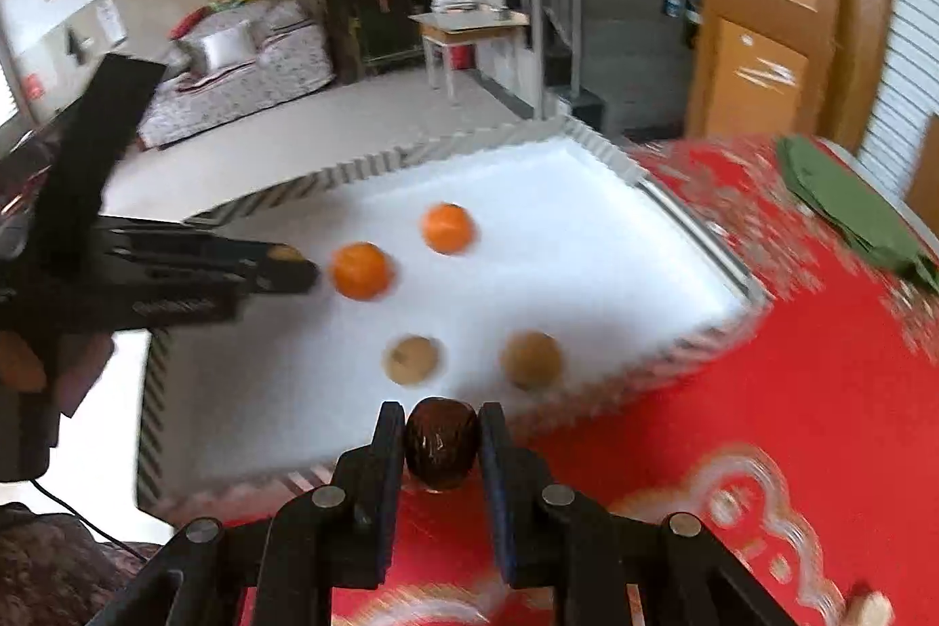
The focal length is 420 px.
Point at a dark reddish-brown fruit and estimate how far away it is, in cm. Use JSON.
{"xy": [440, 442], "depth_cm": 11.2}
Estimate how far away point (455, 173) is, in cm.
32.3
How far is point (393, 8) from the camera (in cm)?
250.4
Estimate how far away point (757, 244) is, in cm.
24.2
